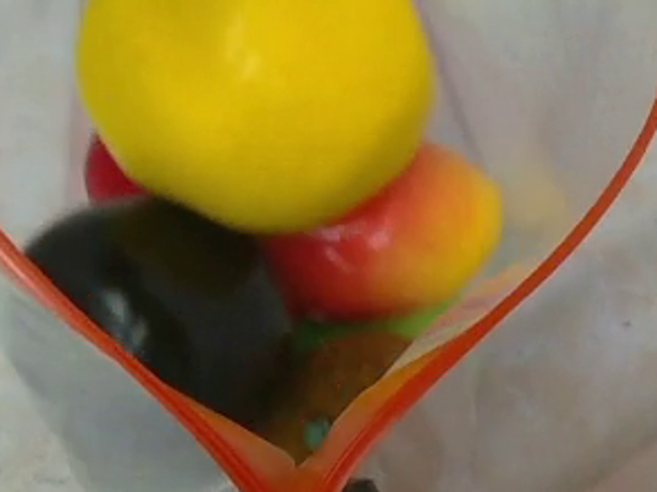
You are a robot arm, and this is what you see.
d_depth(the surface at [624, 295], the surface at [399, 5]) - 221 millimetres
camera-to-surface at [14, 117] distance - 366 millimetres
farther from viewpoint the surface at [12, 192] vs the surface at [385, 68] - The surface at [12, 192]
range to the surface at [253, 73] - 165 millimetres
